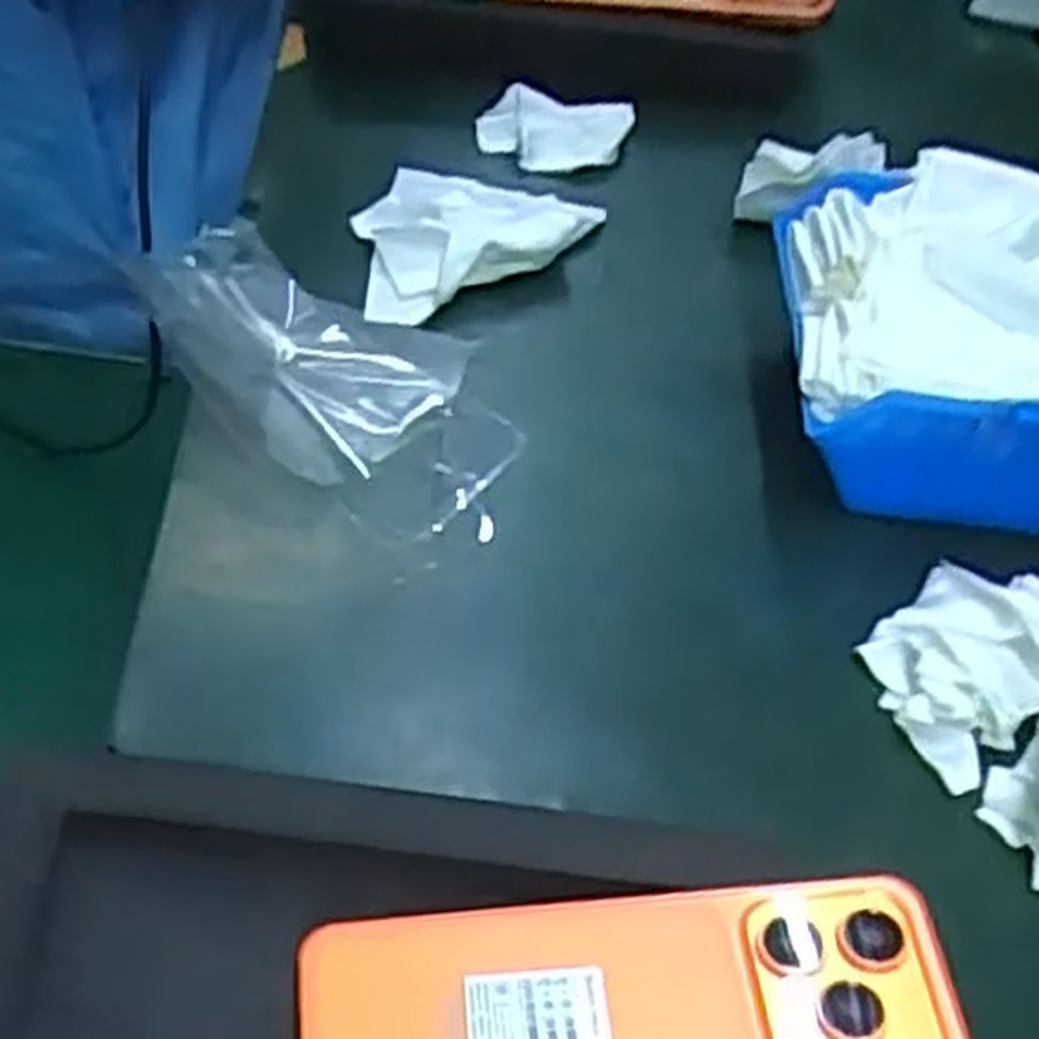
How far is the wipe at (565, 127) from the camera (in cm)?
58.6
